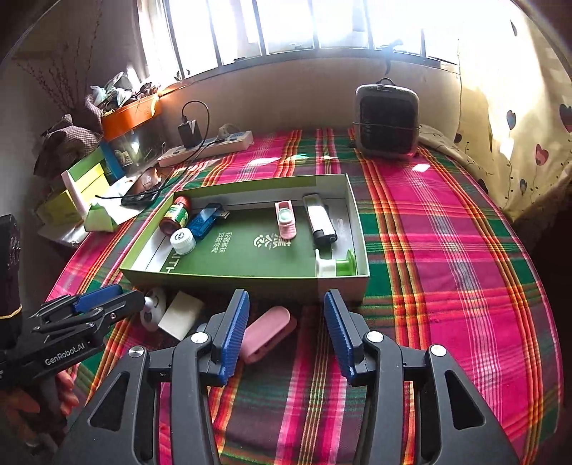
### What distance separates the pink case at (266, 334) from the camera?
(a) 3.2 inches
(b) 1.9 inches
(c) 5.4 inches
(c) 5.4 inches

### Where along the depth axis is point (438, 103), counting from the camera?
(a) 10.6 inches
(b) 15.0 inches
(b) 15.0 inches

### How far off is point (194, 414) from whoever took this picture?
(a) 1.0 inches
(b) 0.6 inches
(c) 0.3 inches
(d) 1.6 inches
(d) 1.6 inches

